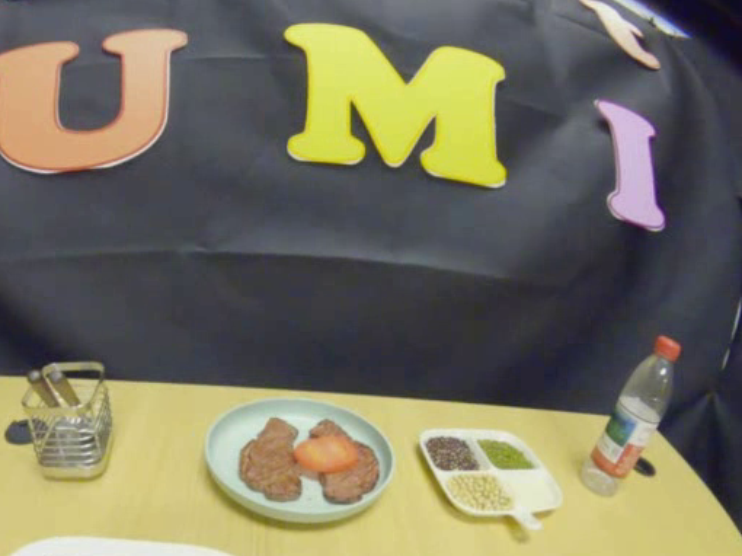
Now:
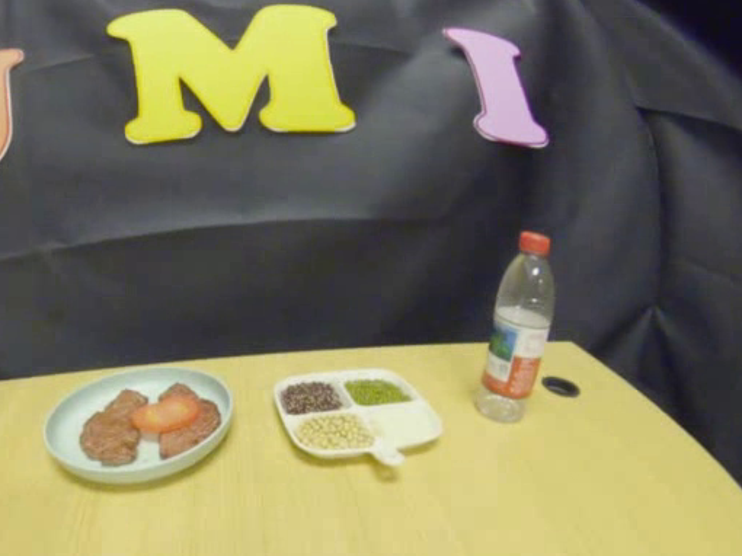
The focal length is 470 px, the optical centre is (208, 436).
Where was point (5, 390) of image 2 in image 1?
[126, 394]
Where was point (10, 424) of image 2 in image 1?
[145, 436]
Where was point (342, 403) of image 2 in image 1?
[480, 463]
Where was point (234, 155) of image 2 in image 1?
[390, 191]
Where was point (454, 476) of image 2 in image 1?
[567, 541]
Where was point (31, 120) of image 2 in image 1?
[188, 111]
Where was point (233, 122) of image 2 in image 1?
[395, 158]
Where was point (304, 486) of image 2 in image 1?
[456, 541]
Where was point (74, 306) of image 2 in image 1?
[205, 315]
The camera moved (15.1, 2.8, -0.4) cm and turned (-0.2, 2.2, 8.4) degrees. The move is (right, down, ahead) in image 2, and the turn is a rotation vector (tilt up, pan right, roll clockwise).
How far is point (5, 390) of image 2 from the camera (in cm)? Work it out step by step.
Match in image 1: (126, 394)
Lens distortion: too large to triangulate
Depth ≈ 62.9 cm
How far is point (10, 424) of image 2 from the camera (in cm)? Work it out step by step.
Match in image 1: (145, 436)
Lens distortion: too large to triangulate
Depth ≈ 54.1 cm
